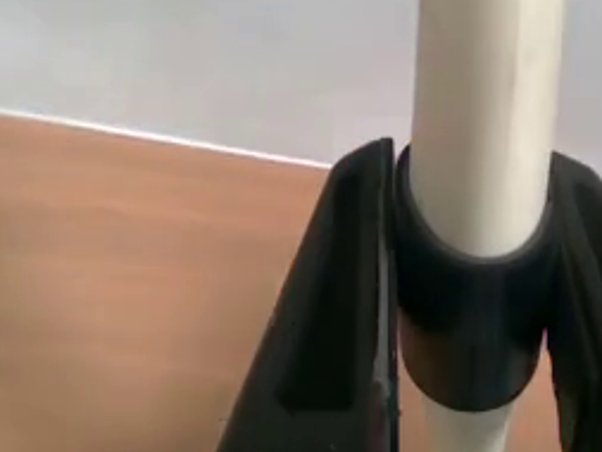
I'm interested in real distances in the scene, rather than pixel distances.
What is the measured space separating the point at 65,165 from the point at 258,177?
162mm

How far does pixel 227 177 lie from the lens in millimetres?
700

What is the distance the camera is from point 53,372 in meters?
0.53

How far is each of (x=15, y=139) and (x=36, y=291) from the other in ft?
0.51

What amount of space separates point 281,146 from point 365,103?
9.3 centimetres

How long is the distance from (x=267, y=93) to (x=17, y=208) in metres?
0.24

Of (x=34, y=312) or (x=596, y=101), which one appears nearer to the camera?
(x=34, y=312)

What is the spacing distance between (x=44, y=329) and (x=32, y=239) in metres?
0.08

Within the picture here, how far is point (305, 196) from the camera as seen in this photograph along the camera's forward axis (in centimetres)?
71.1

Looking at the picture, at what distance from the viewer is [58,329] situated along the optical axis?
549mm

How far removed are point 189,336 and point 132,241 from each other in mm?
96

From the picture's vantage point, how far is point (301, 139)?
766 mm

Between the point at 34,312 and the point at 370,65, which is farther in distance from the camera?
the point at 370,65

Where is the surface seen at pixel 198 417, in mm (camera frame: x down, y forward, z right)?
(128, 533, -66)

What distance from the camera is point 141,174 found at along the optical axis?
2.211 ft

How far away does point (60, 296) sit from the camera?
1.865 feet

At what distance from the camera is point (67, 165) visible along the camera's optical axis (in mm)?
655

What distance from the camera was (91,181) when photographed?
0.65 meters

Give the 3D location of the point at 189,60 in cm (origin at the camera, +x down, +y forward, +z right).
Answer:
(-14.4, 68.7, -9.4)

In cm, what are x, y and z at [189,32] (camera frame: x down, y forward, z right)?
(-16.3, 66.3, -9.1)
